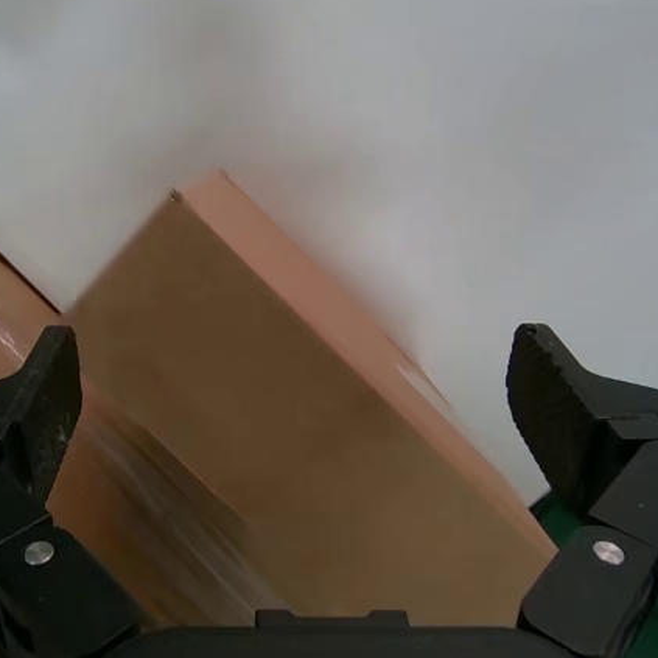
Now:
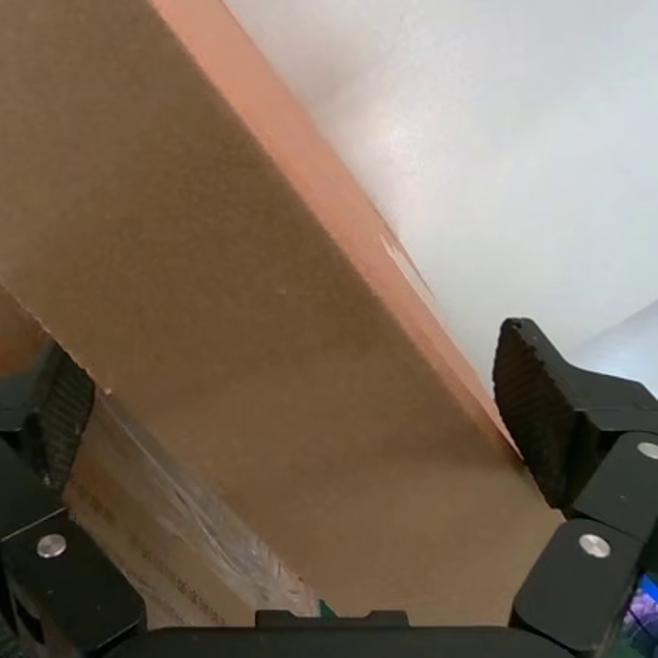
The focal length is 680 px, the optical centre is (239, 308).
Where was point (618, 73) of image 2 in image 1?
[583, 207]
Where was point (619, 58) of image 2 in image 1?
[581, 194]
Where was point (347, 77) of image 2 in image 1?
[354, 237]
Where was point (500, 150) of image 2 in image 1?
[494, 280]
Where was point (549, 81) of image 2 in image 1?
[525, 220]
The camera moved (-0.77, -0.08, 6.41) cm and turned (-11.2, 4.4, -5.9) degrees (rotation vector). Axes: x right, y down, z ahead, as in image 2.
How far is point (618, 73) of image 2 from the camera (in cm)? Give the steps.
Same point in image 1: (583, 207)
Lens distortion: small
Corrected for the turn = (583, 207) rotated by (11.2, -4.4, 5.9) degrees = (548, 106)
Parallax in x = 548 - 618 = -70 px
Pixels from centre = 548 - 239 = 309 px
Depth = (focal length * move right - pixels from centre * move ahead) / parallax = (680 * (-0.77) - 309 * 6.41) / (-70) = (-523.6 - 1980.69) / (-70) = -2504.29 / (-70) = 35.8 cm
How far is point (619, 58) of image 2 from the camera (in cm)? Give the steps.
Same point in image 1: (581, 194)
Lens distortion: small
Corrected for the turn = (581, 194) rotated by (11.2, -4.4, 5.9) degrees = (549, 92)
Parallax in x = 549 - 619 = -70 px
Pixels from centre = 549 - 239 = 310 px
Depth = (focal length * move right - pixels from centre * move ahead) / parallax = (680 * (-0.77) - 310 * 6.41) / (-70) = (-523.6 - 1987.1) / (-70) = -2510.7 / (-70) = 35.9 cm
